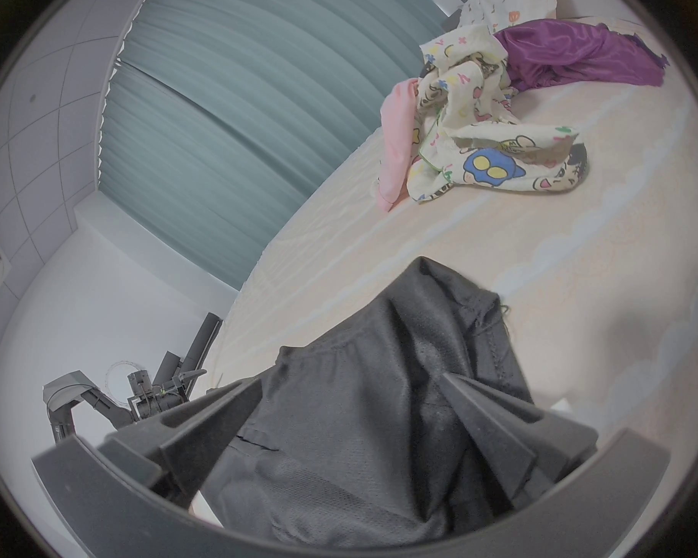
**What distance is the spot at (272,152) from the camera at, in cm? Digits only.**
129.6

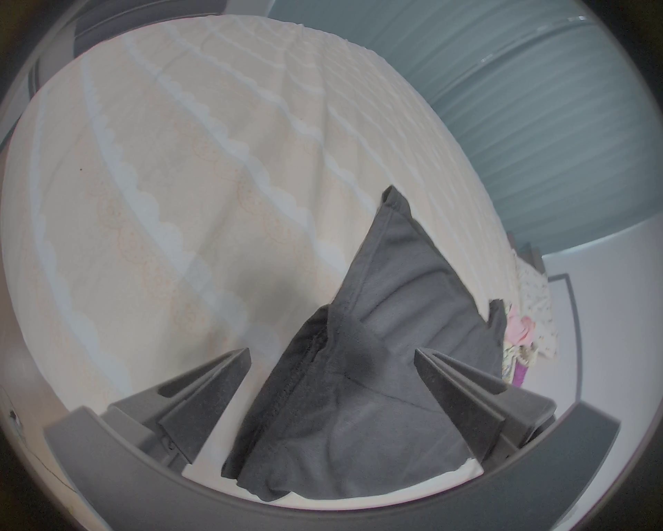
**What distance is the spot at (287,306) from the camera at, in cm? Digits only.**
11.2

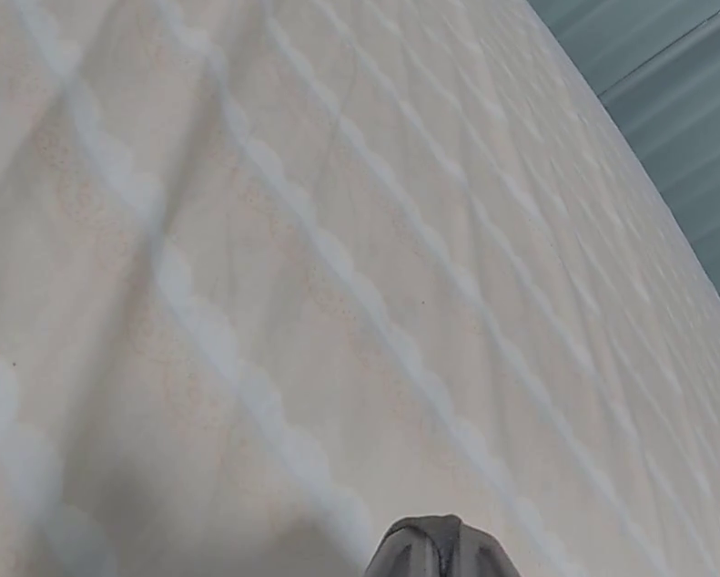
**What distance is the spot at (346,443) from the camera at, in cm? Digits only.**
18.7

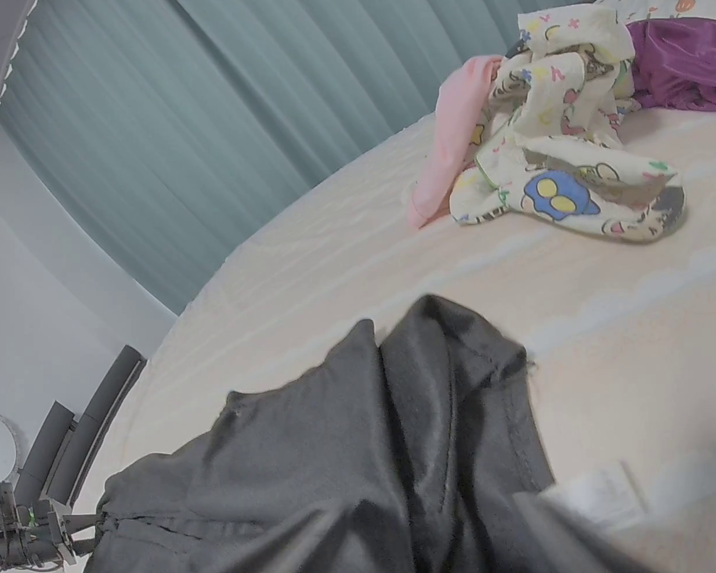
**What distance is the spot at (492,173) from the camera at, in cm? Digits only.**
20.6

